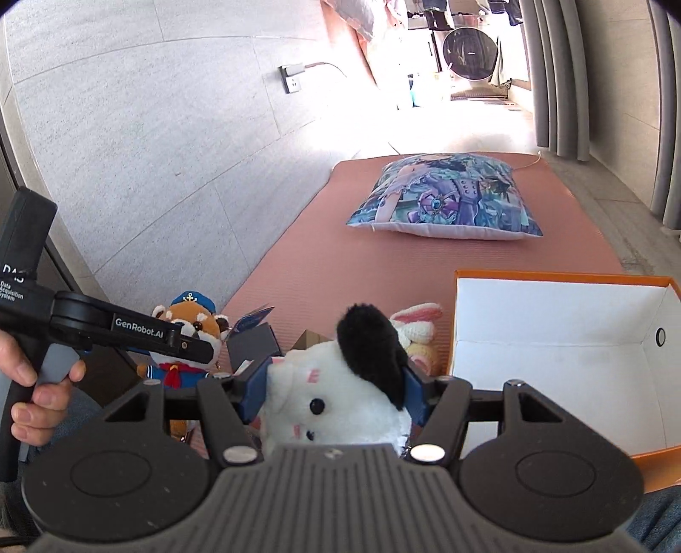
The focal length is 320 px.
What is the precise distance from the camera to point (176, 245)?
0.484 m

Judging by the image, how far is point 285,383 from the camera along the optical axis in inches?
4.72

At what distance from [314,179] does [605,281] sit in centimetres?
84.8

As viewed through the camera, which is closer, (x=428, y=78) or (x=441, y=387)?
(x=441, y=387)

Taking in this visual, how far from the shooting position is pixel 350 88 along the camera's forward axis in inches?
48.45

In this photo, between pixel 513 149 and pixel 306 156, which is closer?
pixel 306 156

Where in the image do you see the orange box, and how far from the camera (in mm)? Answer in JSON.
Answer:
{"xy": [553, 277], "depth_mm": 285}

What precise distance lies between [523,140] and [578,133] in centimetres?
34.3

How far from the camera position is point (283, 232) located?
797mm

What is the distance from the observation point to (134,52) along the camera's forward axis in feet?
1.075

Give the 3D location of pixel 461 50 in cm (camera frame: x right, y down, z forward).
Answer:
(115.1, -215.9, 215.7)

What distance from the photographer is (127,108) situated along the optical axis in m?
0.350

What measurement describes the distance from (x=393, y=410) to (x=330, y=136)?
43.54 inches

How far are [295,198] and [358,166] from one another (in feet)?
1.004

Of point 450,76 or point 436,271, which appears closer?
point 436,271

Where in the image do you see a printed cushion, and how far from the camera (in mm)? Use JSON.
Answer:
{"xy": [443, 200], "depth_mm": 523}

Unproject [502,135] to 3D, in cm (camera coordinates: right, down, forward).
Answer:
(74.9, -67.6, 117.3)

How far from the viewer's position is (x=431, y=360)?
313 mm

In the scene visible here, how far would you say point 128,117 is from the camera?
35.6 centimetres
